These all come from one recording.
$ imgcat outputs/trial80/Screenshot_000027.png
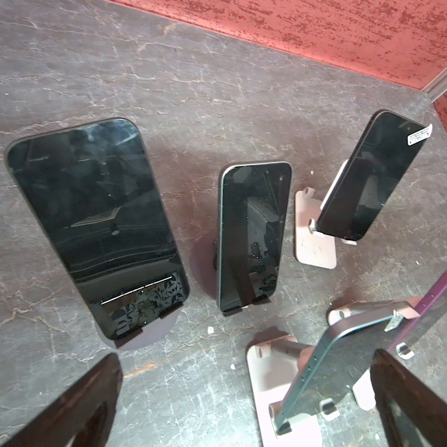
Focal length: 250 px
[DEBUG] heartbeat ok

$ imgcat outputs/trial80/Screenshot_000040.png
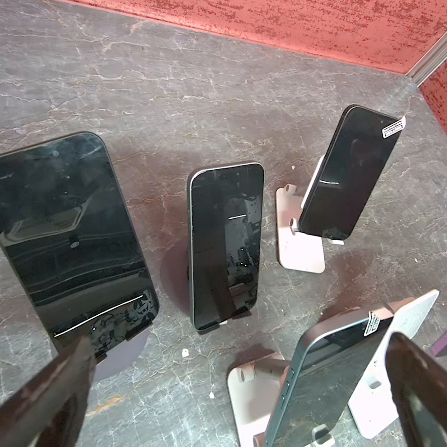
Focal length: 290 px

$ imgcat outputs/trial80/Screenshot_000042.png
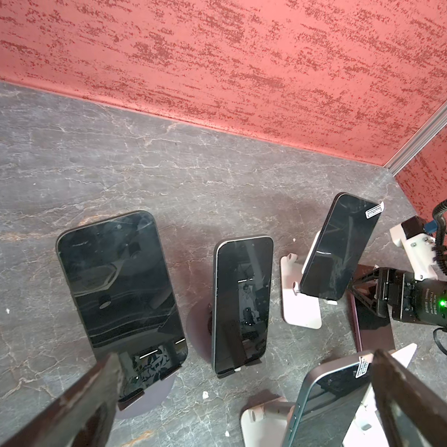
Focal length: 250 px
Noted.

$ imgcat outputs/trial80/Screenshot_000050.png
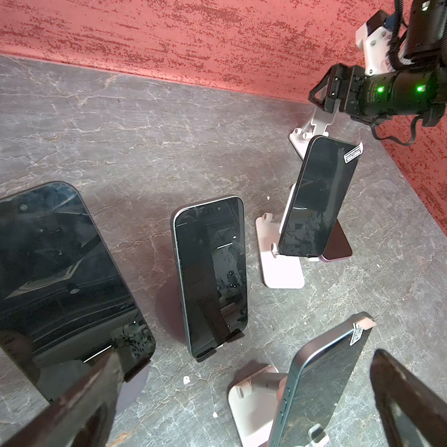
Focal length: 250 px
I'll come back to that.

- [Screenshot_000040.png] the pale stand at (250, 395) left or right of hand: right
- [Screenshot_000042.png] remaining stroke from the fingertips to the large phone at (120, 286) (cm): 9.7
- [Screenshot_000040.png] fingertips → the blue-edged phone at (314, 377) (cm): 11.6
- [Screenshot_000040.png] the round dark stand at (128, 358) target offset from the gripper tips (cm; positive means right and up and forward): [-10.3, -17.1, 11.2]
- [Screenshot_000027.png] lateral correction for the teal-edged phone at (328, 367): right
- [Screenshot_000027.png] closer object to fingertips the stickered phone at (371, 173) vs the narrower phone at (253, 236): narrower phone
